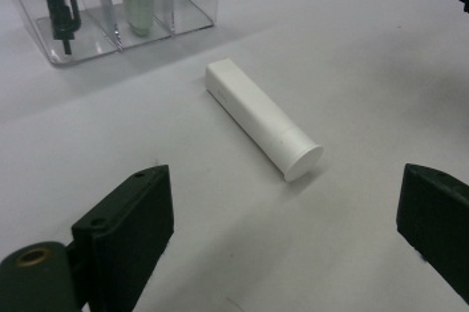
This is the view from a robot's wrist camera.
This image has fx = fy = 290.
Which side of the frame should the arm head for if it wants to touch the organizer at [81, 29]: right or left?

left

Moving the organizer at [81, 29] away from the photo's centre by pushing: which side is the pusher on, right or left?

right

